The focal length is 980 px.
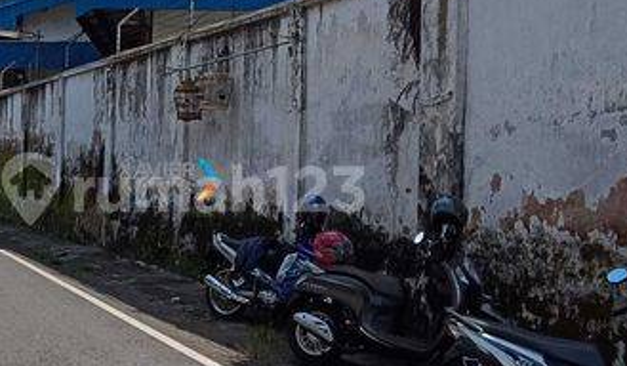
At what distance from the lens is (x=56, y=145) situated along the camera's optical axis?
70.9 feet

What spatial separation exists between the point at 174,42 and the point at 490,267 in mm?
8431

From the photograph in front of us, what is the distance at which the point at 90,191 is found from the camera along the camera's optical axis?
1916cm

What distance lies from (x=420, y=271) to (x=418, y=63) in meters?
2.44

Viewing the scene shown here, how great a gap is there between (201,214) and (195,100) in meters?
1.68

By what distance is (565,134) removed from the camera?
7443 millimetres

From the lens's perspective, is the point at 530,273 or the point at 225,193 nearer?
the point at 530,273

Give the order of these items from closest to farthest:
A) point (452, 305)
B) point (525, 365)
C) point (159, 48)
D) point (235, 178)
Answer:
point (525, 365) → point (452, 305) → point (235, 178) → point (159, 48)

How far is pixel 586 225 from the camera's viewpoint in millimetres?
7227

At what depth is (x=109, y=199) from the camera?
18.0 m

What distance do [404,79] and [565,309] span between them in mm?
3124

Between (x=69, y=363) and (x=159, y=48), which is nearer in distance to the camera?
(x=69, y=363)

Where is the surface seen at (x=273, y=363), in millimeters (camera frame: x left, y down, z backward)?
(344, 1530, -8379)

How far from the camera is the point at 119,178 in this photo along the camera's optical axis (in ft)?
57.9

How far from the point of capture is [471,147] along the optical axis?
8564 mm

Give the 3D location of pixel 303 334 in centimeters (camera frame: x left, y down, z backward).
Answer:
(9, 126, -827)

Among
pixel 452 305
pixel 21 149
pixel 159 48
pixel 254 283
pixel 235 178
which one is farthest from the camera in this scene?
pixel 21 149

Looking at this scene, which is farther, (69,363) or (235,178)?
(235,178)

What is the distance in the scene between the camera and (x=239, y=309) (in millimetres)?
10456

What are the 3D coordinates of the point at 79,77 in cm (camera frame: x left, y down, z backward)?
(492, -223, -2029)

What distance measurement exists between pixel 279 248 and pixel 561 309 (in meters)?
3.63

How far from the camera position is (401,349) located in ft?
25.1

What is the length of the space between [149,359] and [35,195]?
15874 mm
